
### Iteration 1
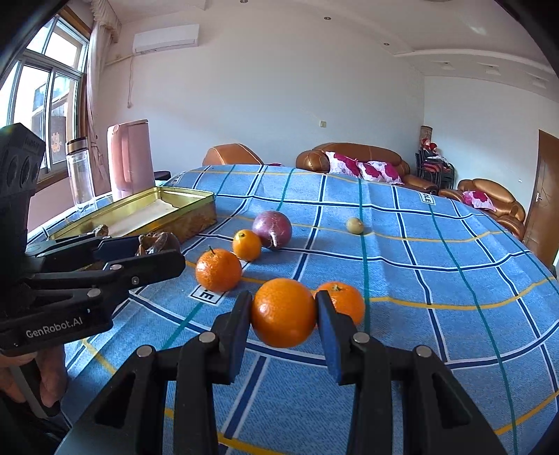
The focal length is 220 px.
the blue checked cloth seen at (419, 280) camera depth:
22.5 cm

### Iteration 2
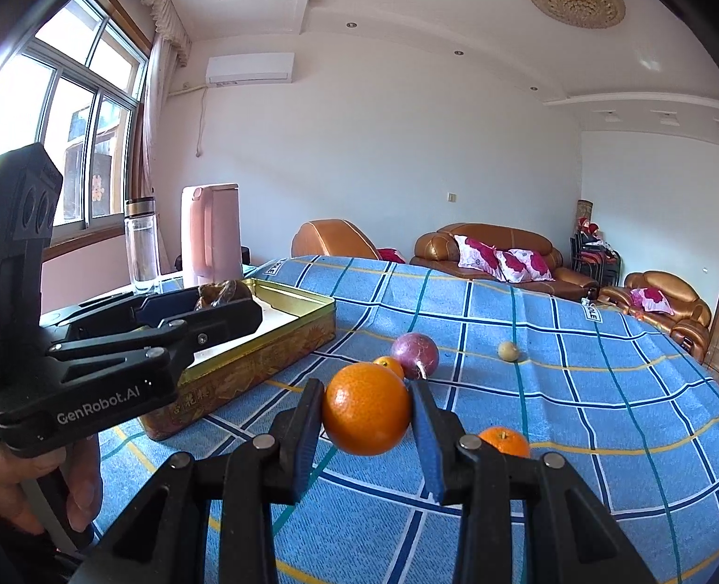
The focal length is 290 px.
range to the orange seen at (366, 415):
9.5 cm
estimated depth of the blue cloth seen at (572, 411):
22.6 cm

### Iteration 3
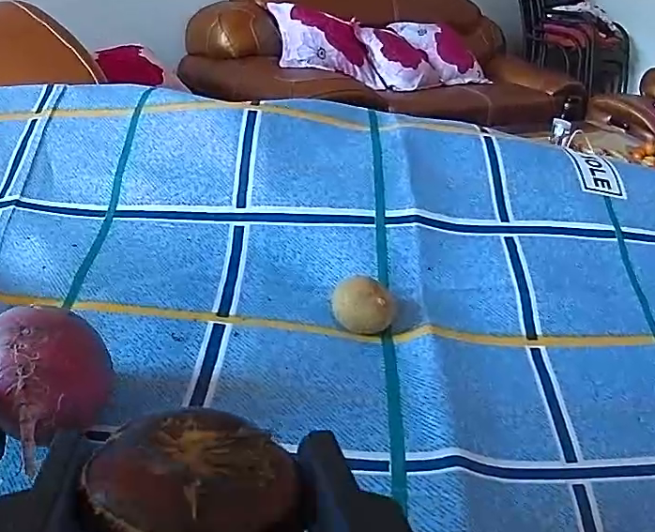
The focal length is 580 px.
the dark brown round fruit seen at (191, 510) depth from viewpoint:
8.6 cm
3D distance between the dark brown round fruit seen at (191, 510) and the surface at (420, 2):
334.5 cm
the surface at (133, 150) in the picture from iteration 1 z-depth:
41.1 cm
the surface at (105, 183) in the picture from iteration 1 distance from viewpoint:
166.5 cm
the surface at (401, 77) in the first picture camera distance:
264.8 cm
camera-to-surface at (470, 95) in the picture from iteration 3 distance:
263.3 cm
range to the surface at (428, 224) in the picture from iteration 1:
33.4 cm
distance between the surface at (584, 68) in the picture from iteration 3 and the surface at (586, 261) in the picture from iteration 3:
363.4 cm
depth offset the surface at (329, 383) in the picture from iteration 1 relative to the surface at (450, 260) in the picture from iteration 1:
-12.7 cm
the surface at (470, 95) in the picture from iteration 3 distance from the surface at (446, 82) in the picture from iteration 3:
13.6 cm
